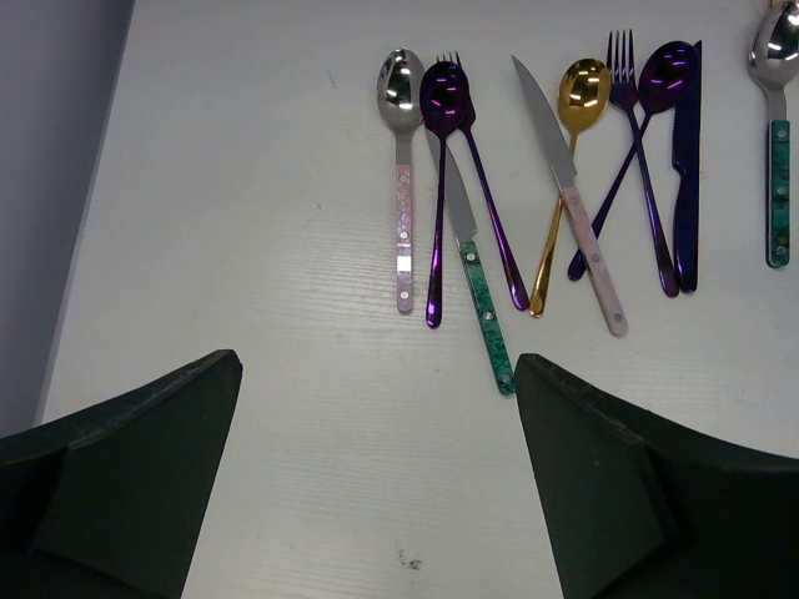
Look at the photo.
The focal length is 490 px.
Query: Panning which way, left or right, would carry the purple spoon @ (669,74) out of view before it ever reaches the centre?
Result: Left.
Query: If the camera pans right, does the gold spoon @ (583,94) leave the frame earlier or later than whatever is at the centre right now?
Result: Later.
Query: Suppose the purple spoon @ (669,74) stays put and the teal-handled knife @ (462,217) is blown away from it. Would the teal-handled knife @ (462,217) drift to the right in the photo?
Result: No.
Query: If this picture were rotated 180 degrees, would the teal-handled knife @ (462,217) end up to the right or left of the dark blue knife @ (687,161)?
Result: Right.
